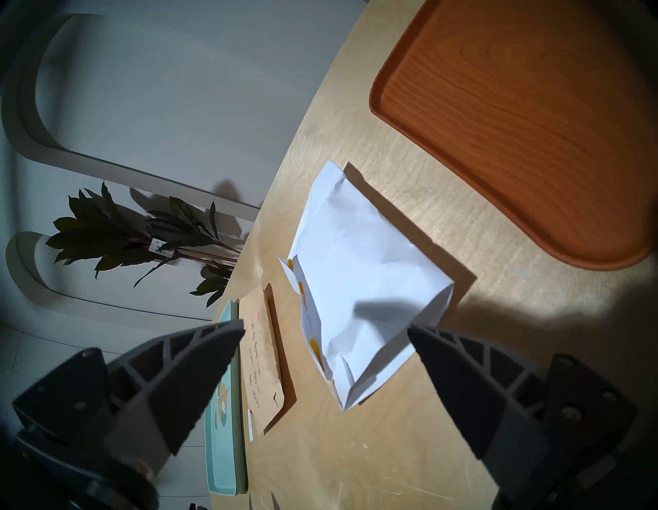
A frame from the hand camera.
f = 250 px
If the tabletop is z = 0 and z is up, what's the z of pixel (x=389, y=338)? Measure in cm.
2.3 centimeters.
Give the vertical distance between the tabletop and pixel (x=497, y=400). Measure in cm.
5.0 centimeters.
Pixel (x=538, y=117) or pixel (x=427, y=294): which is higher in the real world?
Pixel (x=427, y=294).
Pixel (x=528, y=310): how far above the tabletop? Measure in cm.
0.0 centimeters.
